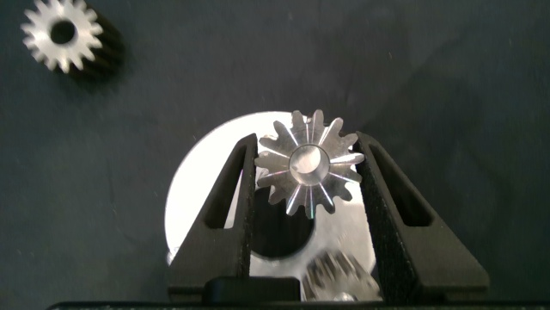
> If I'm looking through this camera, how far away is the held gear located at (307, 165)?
10.5 cm
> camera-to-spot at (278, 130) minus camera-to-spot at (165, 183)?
-7.5 cm
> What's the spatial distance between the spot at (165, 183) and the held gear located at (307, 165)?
11.4 cm
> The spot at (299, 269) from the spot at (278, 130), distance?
11.0 cm
